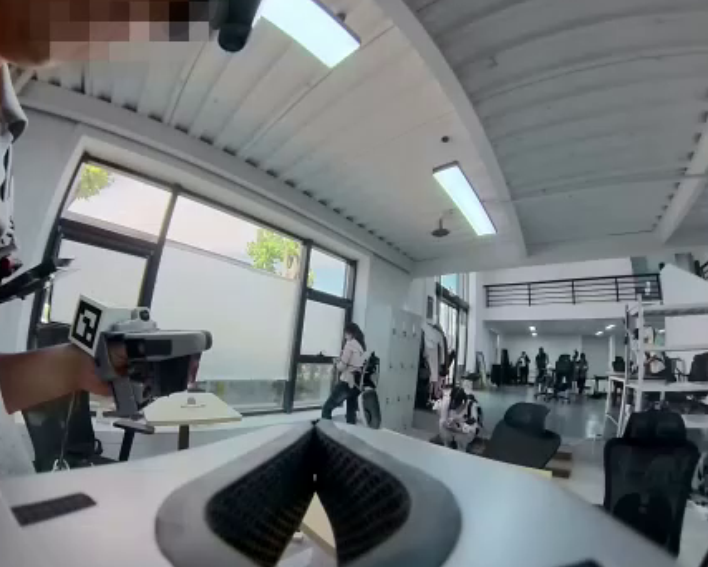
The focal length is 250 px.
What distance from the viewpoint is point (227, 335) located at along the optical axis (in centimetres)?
229.8

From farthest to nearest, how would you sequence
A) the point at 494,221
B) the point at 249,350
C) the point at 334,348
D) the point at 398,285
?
the point at 398,285 → the point at 334,348 → the point at 494,221 → the point at 249,350

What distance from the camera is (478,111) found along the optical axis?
1.511 metres

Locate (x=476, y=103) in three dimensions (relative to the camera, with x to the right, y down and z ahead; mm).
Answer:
(851, -1206, 1454)

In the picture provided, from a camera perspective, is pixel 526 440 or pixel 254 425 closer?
pixel 526 440

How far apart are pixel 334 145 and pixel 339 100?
0.453 metres

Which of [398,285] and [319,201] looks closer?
[319,201]

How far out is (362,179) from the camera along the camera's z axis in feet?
7.925

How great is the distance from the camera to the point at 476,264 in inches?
145.55

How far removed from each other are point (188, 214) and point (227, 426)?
2080 mm

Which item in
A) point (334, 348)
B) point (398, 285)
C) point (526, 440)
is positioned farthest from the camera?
point (398, 285)

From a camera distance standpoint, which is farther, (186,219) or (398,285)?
(398,285)

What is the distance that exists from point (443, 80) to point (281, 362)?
2906mm

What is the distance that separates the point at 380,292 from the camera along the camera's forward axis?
148.24 inches

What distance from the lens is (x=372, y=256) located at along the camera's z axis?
144.18 inches

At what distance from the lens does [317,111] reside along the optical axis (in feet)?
5.348

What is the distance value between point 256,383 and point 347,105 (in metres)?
2.738

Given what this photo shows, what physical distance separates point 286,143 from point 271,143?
5.16 inches

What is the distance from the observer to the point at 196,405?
139.0 centimetres

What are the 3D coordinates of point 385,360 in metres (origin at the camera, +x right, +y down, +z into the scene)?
(0.410, 0.968, 3.091)

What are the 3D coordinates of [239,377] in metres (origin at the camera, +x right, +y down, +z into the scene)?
(-1.193, 0.991, 2.356)

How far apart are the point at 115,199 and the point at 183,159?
70.9 centimetres

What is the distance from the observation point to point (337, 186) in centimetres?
254.7
